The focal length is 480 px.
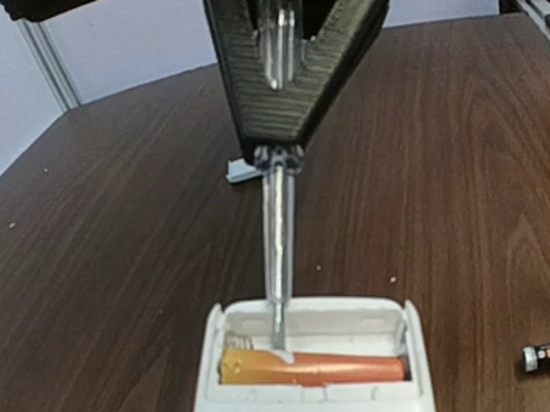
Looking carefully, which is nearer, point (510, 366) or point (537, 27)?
point (510, 366)

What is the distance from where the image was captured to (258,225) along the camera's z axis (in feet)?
0.997

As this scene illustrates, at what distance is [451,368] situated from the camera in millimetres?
179

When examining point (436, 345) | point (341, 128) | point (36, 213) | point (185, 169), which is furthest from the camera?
point (36, 213)

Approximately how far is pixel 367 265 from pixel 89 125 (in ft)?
1.682

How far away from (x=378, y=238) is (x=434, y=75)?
22.5 cm

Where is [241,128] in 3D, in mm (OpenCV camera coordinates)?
(-9, -20, 125)

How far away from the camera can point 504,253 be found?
219mm

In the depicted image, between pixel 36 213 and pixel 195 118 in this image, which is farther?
pixel 195 118

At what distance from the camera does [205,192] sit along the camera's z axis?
36.1 cm

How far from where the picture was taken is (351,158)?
335 mm

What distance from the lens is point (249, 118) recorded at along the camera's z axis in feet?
0.409

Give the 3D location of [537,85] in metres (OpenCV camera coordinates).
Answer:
(0.212, -0.106, 0.349)

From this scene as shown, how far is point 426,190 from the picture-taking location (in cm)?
27.9

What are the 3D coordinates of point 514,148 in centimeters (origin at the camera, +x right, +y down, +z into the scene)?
(15.6, -4.2, 28.9)

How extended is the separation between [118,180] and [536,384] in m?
0.382

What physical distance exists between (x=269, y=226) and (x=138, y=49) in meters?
0.688

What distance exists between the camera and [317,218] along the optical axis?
290 millimetres

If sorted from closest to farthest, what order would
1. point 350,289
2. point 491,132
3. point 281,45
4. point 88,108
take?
point 281,45 < point 350,289 < point 491,132 < point 88,108

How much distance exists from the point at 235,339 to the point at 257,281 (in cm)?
14.3

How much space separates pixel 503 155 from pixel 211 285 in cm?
19.9

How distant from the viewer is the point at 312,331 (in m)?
0.121

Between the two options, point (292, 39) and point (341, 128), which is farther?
point (341, 128)
